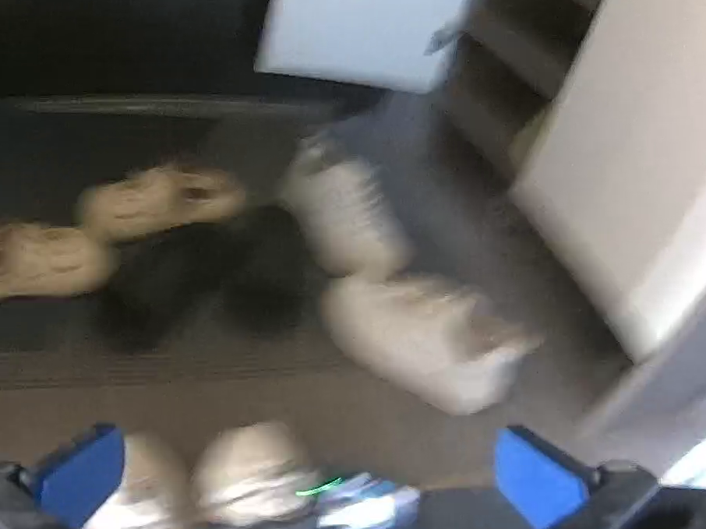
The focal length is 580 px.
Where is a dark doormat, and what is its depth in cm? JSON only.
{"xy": [10, 160], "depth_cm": 96.1}
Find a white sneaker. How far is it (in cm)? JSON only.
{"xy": [430, 336], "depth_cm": 79.4}
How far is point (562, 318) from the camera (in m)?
0.972
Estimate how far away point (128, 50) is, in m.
1.152
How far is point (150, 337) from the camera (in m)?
0.767
